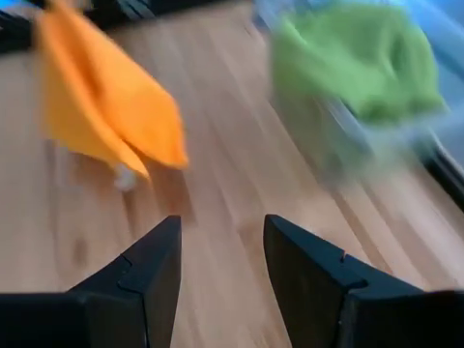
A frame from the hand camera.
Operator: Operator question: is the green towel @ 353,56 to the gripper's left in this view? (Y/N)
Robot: N
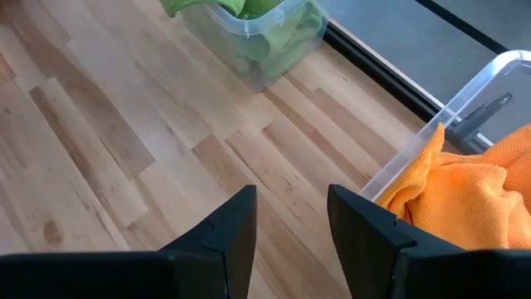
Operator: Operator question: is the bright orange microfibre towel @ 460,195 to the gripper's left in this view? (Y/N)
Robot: N
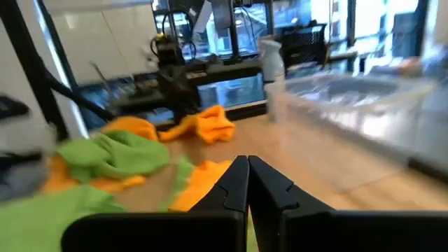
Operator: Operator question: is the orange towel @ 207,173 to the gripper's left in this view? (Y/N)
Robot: Y
